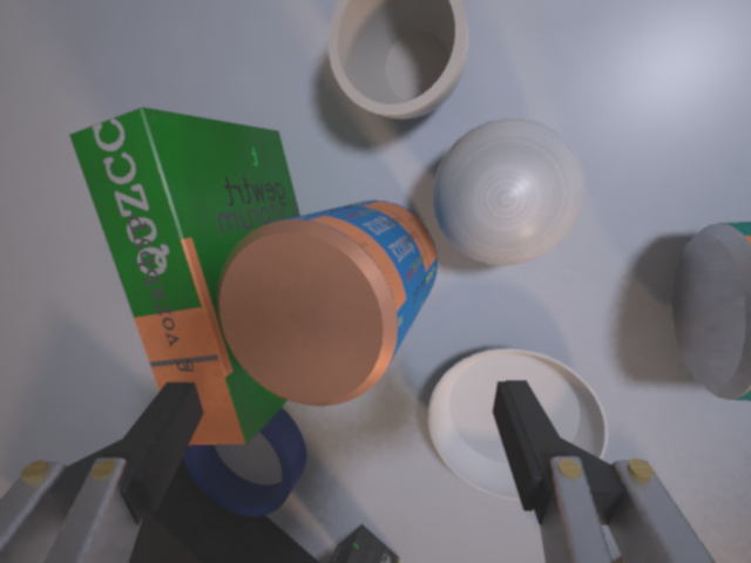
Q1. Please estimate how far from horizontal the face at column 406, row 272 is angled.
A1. about 90 degrees

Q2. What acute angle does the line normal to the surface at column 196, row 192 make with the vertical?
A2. about 90 degrees

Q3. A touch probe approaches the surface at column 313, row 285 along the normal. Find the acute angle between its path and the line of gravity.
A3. about 0 degrees

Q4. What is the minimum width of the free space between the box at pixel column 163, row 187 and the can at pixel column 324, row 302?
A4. about 7 millimetres

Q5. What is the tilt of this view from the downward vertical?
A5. about 22 degrees

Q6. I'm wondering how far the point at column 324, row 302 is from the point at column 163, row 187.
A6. about 79 millimetres

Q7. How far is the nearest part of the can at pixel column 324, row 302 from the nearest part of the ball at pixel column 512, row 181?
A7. about 12 millimetres

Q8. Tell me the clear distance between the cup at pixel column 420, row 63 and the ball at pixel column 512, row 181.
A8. about 18 millimetres

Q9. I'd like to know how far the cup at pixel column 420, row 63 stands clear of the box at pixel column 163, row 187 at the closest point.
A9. about 60 millimetres

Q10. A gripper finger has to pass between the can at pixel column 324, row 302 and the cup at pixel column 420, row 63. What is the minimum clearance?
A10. about 42 millimetres

